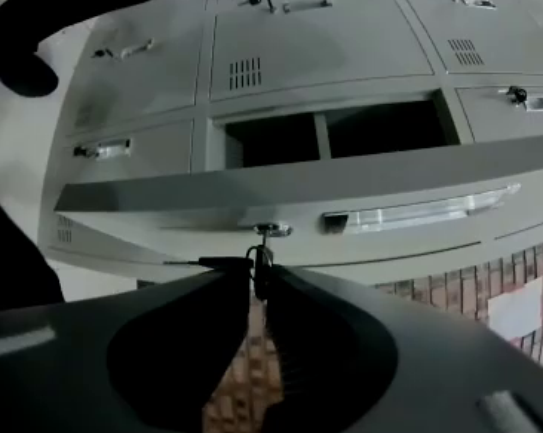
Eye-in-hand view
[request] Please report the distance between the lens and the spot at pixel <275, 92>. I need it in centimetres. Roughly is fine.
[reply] Around 36 centimetres
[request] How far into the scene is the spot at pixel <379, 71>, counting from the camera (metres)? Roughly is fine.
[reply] Around 0.33 metres
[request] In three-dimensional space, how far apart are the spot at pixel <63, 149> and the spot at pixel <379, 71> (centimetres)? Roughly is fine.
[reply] Around 76 centimetres
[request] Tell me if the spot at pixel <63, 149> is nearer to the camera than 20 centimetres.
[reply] No
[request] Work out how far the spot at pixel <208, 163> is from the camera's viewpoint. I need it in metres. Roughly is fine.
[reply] Around 0.37 metres
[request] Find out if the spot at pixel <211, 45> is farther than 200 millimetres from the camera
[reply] Yes
